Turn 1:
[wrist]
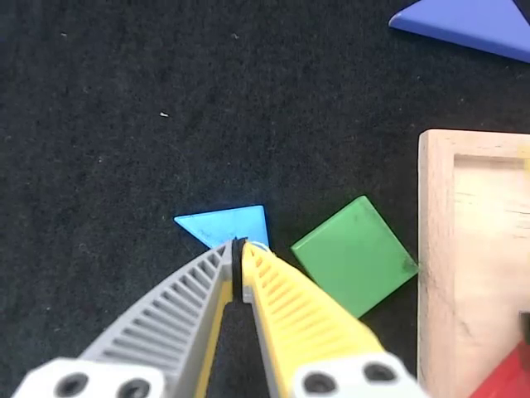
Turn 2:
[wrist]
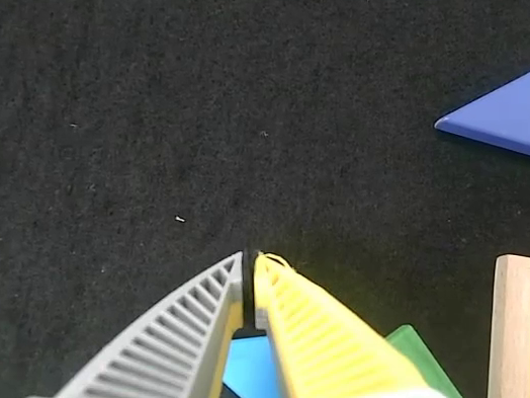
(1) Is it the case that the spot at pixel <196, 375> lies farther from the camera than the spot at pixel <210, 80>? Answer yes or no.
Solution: no
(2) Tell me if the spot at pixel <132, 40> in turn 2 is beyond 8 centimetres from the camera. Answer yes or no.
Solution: yes
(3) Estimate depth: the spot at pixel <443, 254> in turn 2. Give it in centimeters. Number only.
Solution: 16.3
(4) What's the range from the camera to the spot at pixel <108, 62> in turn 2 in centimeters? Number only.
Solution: 18.1
